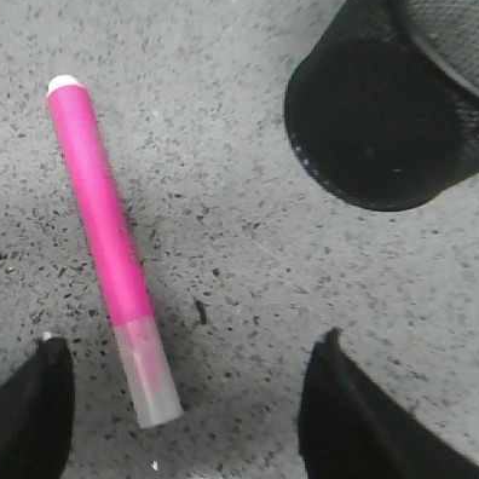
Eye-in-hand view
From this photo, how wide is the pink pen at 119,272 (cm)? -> 1.5 centimetres.
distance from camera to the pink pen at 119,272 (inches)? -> 8.3 inches.
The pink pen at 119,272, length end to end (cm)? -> 13.3 centimetres.
